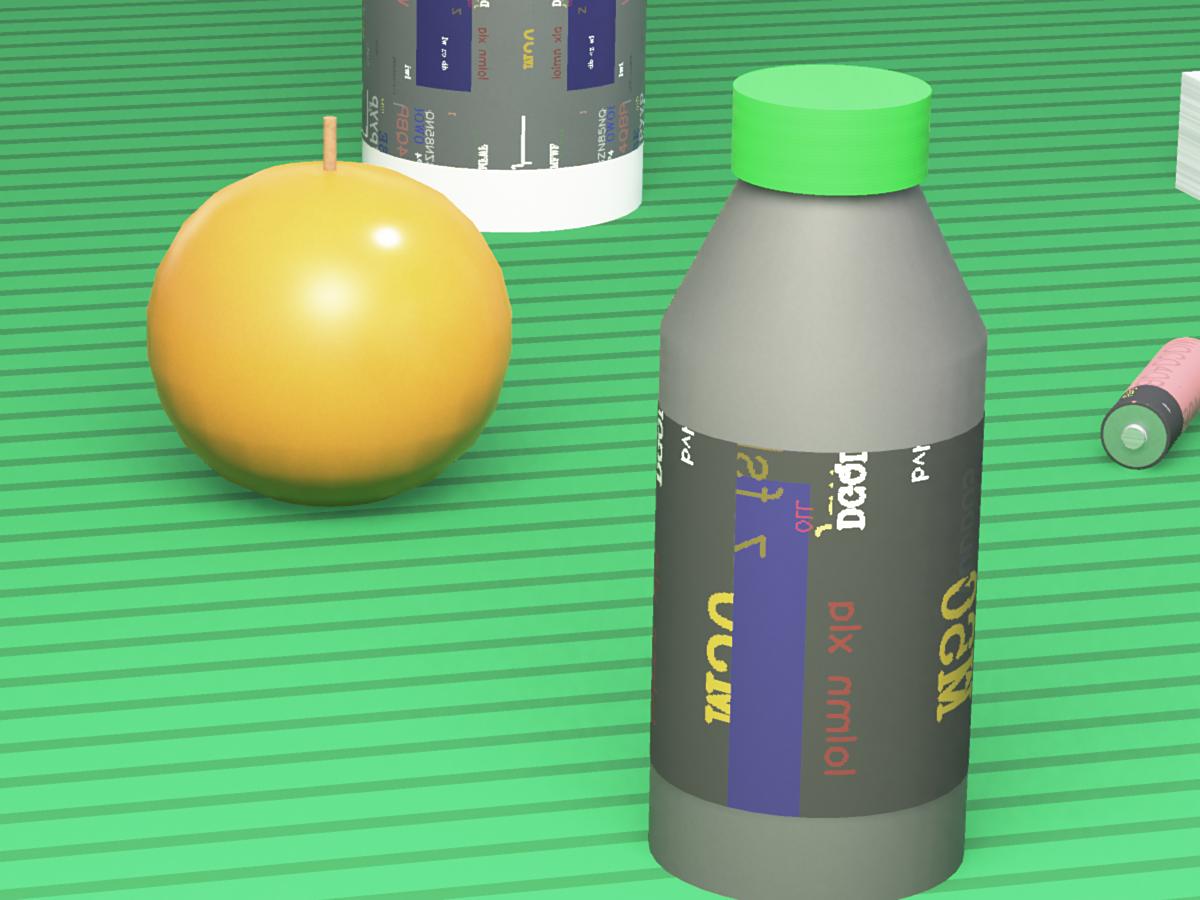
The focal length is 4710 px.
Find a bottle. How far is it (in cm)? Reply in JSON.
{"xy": [817, 510], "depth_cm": 70.7}
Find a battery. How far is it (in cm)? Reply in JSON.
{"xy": [1155, 407], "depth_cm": 93.8}
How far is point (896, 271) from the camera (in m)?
0.706
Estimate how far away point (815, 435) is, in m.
0.704
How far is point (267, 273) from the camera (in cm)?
87.7
